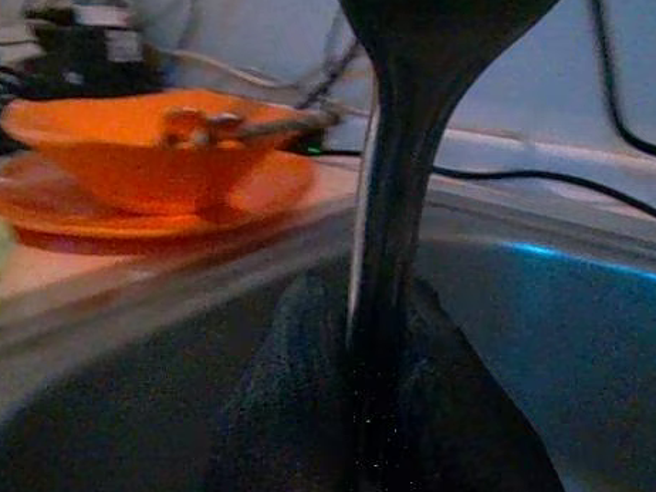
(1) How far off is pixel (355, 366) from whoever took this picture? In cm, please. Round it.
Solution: 8 cm
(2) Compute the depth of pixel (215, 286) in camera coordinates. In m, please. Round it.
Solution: 0.28 m
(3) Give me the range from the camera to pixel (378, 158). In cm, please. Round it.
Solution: 8 cm
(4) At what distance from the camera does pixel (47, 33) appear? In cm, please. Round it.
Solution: 62 cm
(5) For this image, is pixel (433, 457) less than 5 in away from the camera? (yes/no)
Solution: yes
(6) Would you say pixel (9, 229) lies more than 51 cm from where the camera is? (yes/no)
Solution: no
